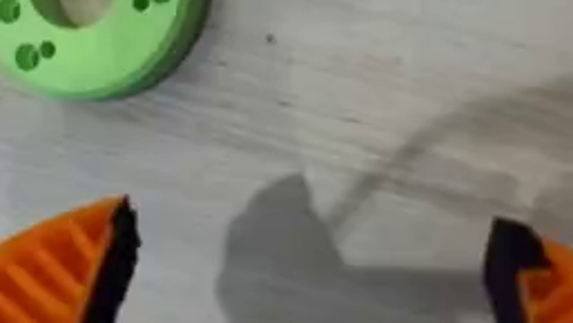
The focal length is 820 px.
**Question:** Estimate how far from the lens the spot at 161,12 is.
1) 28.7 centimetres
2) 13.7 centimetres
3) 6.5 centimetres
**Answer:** 1) 28.7 centimetres

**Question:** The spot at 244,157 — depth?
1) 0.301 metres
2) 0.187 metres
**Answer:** 1) 0.301 metres

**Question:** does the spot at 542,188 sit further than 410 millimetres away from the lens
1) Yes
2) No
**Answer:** 2) No

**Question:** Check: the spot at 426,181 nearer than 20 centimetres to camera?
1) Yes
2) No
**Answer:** 2) No

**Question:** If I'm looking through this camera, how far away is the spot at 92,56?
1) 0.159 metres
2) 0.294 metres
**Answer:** 2) 0.294 metres

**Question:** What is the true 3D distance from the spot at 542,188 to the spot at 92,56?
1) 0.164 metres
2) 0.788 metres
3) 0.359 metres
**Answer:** 1) 0.164 metres

